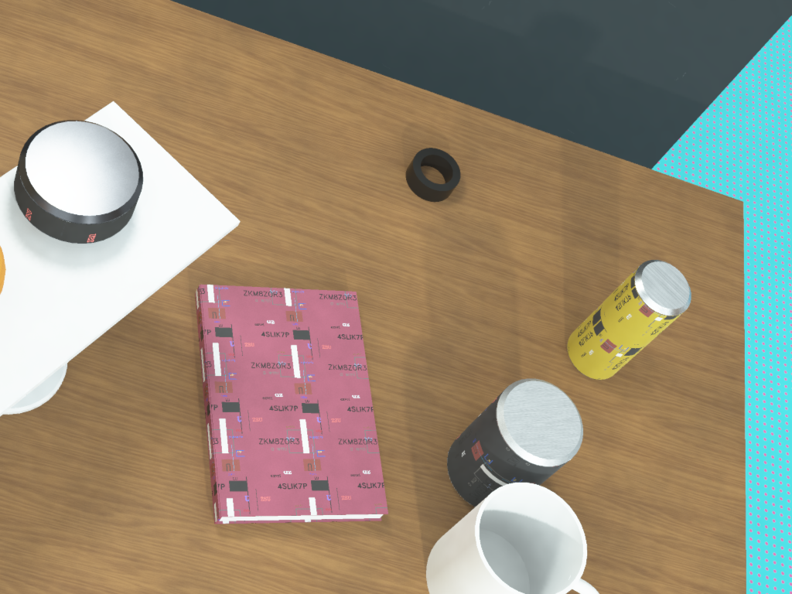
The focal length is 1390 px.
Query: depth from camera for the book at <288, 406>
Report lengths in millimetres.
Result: 1111mm
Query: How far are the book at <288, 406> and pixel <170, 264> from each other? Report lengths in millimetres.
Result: 183mm
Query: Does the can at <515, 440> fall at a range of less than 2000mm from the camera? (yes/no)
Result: yes
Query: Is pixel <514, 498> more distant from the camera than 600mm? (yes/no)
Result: yes
